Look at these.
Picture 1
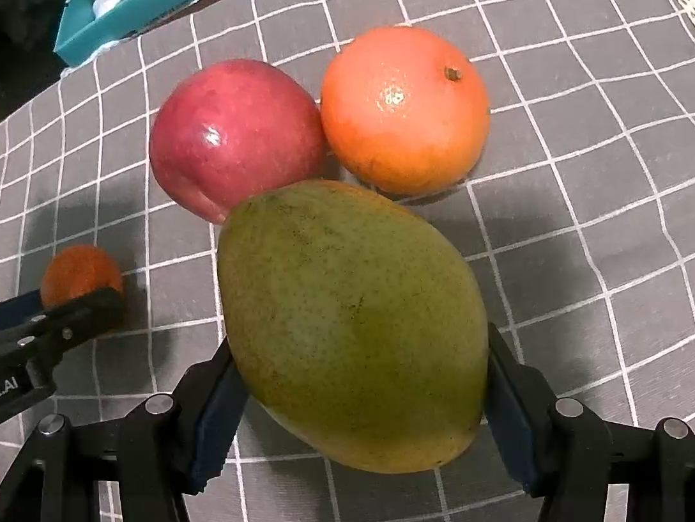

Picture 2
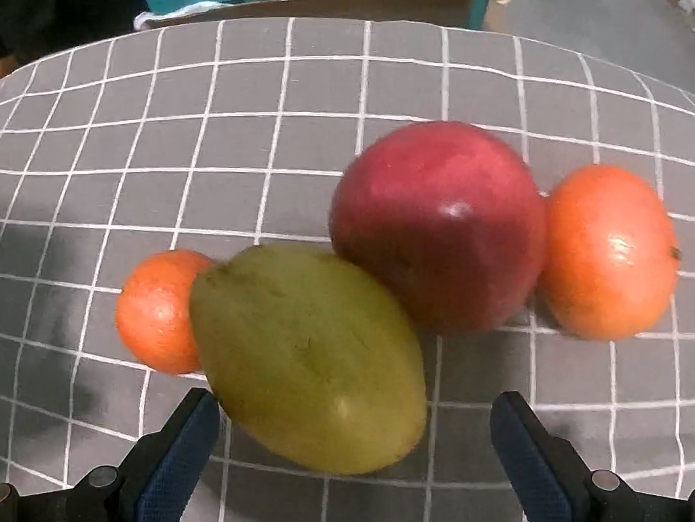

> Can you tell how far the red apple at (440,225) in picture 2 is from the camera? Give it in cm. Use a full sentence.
Along the camera's viewing axis, the red apple at (440,225) in picture 2 is 10.6 cm out.
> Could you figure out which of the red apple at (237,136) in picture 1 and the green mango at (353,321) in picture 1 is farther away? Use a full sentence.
When the red apple at (237,136) in picture 1 and the green mango at (353,321) in picture 1 are compared by camera distance, the farther is the red apple.
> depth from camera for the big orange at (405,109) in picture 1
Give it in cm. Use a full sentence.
The big orange at (405,109) in picture 1 appears at a camera distance of 12.5 cm.
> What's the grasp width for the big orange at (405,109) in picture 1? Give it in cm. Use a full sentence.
The width across the big orange at (405,109) in picture 1 works out to 6.1 cm.
